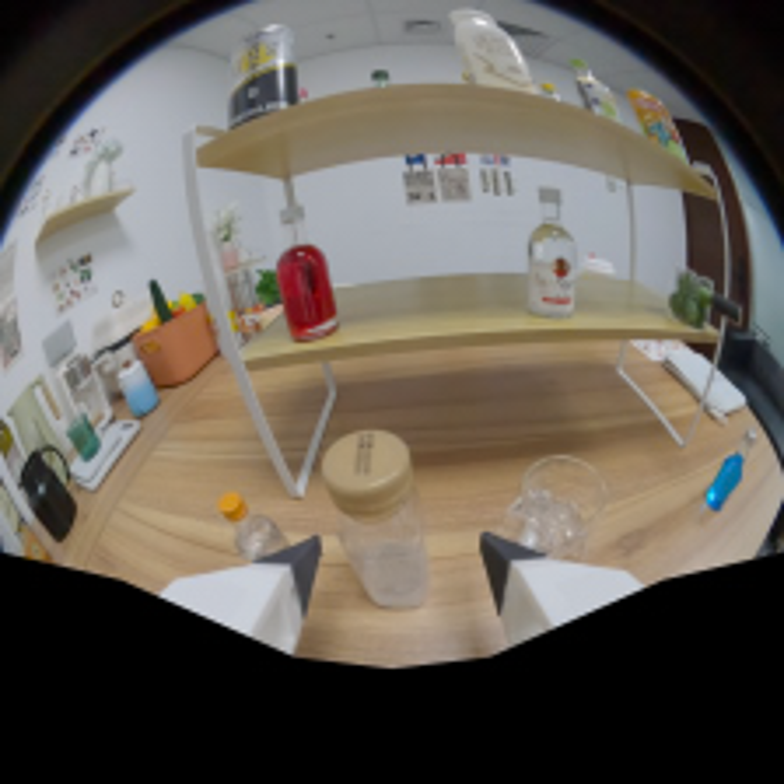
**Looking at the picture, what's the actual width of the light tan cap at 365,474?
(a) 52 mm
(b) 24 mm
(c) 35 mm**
c

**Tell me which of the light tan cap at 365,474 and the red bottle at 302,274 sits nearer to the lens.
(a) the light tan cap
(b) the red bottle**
a

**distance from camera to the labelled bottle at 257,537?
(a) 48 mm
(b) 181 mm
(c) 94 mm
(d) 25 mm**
b

